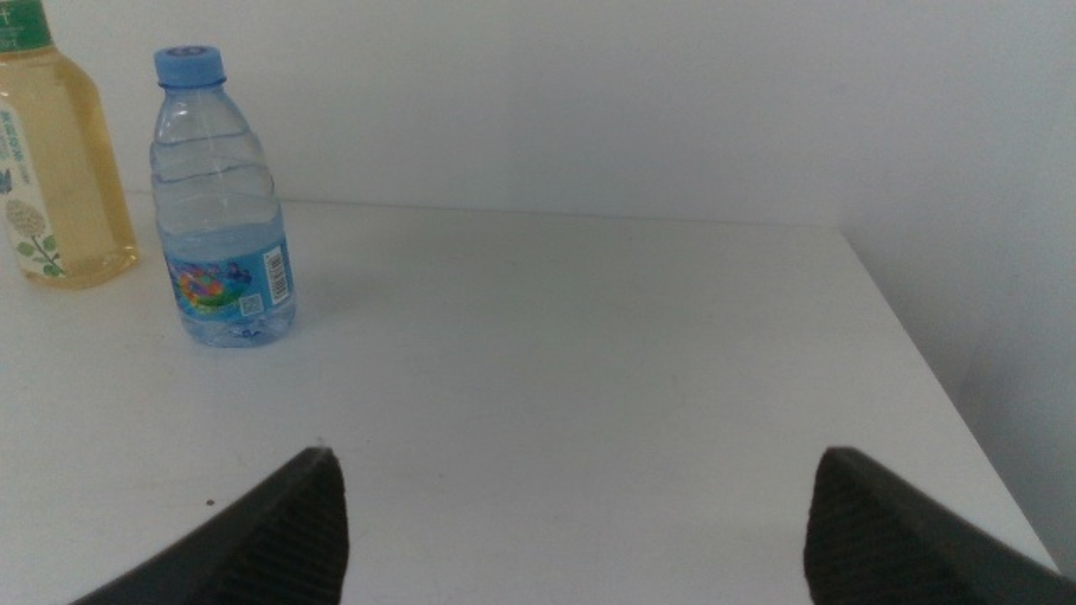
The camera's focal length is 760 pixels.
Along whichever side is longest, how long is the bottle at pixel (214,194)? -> 16.2cm
